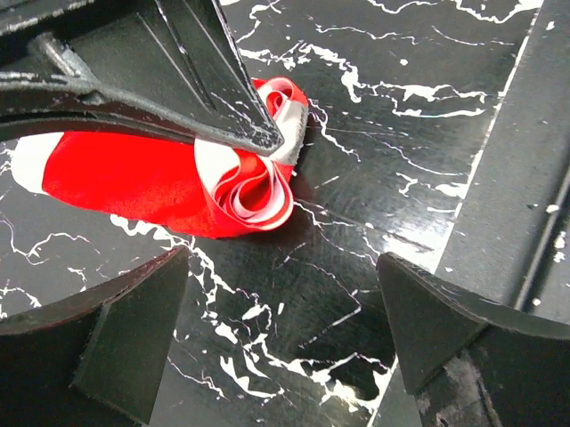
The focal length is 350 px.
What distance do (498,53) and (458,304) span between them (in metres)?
0.152

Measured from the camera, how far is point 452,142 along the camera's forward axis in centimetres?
17.6

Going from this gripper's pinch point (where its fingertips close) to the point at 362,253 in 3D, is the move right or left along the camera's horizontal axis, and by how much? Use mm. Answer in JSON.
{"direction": "right", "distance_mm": 42}

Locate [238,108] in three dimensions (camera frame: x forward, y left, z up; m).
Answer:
(0.151, 0.021, 0.047)

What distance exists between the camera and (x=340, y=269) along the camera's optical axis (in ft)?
0.599

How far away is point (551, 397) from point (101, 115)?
148 millimetres

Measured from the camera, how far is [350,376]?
172 millimetres

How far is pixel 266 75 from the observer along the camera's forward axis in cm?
21.7

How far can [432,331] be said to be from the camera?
9.4 cm

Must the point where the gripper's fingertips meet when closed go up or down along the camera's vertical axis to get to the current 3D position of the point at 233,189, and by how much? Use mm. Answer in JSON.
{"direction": "up", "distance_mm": 31}

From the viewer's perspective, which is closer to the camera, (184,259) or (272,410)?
(184,259)

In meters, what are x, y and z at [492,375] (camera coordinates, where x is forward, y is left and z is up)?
(0.067, -0.040, -0.031)

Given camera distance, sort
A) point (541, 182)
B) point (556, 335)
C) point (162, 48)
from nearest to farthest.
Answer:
point (556, 335) → point (162, 48) → point (541, 182)

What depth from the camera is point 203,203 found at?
20.2cm

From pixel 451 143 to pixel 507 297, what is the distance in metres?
0.079

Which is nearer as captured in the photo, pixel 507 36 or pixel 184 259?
pixel 184 259

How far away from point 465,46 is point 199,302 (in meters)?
0.204

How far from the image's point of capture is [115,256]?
0.756 ft

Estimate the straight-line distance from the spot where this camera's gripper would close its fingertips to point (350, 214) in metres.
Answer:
0.055

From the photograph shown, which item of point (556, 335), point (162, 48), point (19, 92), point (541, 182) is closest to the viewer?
point (556, 335)

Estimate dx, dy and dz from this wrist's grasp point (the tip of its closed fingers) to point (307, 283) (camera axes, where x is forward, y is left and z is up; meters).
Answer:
(0.038, -0.013, -0.017)

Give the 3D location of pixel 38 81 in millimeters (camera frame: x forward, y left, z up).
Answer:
(98, 70, 39)

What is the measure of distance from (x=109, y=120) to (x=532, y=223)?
0.195 m

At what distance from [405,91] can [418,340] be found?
137 mm

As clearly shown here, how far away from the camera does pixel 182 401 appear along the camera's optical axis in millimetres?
198

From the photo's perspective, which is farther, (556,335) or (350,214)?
(350,214)

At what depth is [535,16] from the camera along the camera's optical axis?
0.174 meters
